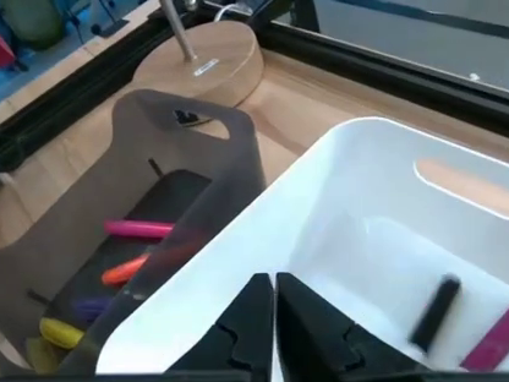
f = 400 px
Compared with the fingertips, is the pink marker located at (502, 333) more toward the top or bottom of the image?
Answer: The pink marker located at (502, 333) is closer to the bottom edge than the fingertips.
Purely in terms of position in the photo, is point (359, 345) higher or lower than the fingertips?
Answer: Point (359, 345) is lower in the photo.
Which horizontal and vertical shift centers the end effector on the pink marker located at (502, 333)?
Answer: The offset is 12.0 centimetres to the right and 6.5 centimetres down.
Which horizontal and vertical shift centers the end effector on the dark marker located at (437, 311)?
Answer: The offset is 9.8 centimetres to the right and 6.6 centimetres down.
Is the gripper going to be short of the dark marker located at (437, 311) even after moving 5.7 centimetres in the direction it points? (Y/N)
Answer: Y.
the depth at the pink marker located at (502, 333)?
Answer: 19.5 centimetres or so.
